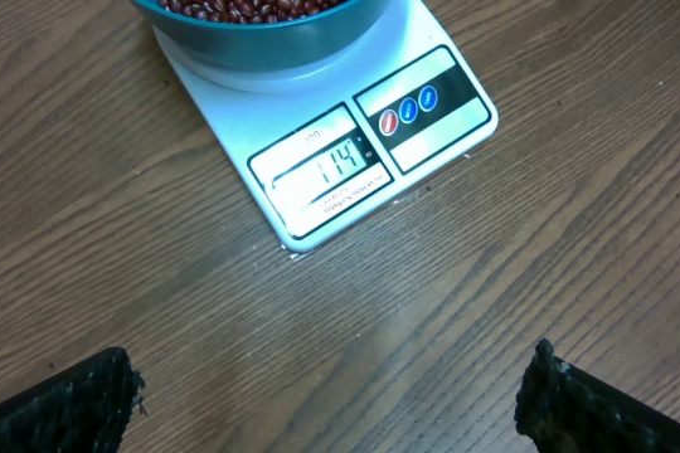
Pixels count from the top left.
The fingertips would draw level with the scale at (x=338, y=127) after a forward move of 17cm.
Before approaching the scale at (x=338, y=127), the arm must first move 0cm right and 2cm up.
